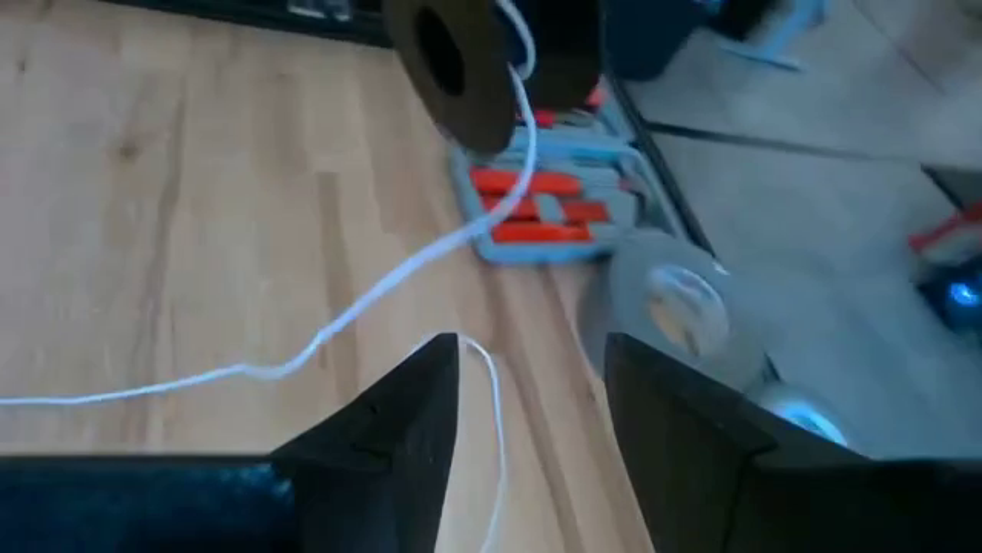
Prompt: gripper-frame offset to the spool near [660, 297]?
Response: 5.1 inches right, 4.1 inches down and 10.7 inches forward.

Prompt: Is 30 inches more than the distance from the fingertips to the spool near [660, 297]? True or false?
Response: True.

